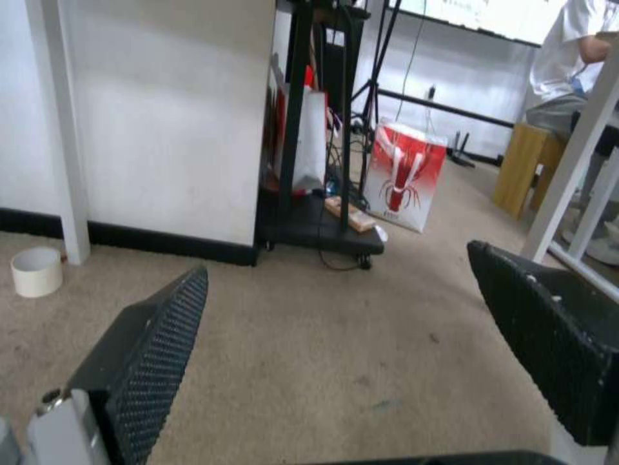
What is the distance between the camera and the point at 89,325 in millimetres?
638

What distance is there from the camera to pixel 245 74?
0.735 meters

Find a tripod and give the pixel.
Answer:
(374, 97)

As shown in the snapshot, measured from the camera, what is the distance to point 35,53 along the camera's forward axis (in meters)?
0.595

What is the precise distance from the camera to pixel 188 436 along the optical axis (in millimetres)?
504

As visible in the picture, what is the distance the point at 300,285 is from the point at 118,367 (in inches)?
32.53

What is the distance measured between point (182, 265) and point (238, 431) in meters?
0.435

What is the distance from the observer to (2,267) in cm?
71.0

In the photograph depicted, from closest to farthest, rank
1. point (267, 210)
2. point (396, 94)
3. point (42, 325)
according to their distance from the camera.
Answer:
1. point (42, 325)
2. point (267, 210)
3. point (396, 94)

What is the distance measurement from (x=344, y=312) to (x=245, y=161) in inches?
15.47

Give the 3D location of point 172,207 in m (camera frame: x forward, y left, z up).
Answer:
(0.829, 0.363, 0.059)

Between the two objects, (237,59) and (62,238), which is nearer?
(237,59)

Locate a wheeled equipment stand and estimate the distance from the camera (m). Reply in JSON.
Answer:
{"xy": [309, 130], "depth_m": 1.011}

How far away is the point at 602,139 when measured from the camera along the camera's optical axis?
1364mm

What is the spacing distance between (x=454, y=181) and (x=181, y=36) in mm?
2016

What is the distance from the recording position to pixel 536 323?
83 millimetres

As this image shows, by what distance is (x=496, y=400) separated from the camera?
2.318 feet

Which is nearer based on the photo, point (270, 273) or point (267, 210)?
point (270, 273)

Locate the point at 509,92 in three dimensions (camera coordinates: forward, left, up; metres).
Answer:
(2.847, -1.834, 1.001)
